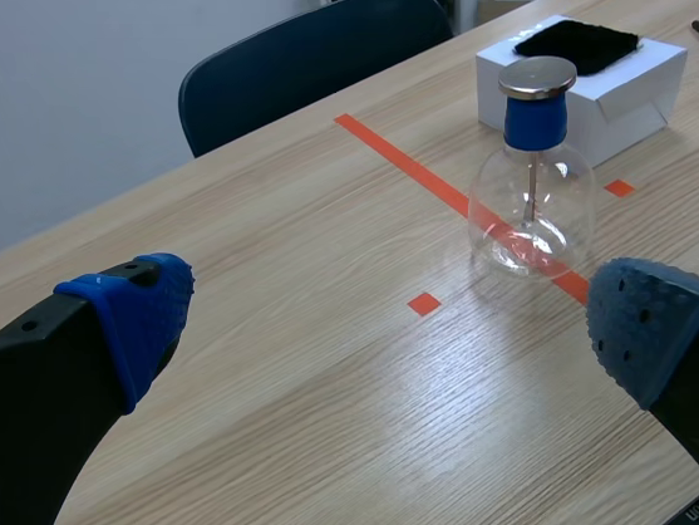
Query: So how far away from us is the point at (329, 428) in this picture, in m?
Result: I'd say 0.336 metres.
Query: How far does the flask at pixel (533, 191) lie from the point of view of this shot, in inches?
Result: Around 13.5 inches.
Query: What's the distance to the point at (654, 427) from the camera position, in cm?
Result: The depth is 29.6 centimetres.
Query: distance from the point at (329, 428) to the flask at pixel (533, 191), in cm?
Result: Straight line: 21.5 centimetres.
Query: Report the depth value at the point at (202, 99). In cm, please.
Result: Estimated at 67.0 centimetres.
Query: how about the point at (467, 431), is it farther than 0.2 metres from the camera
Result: yep
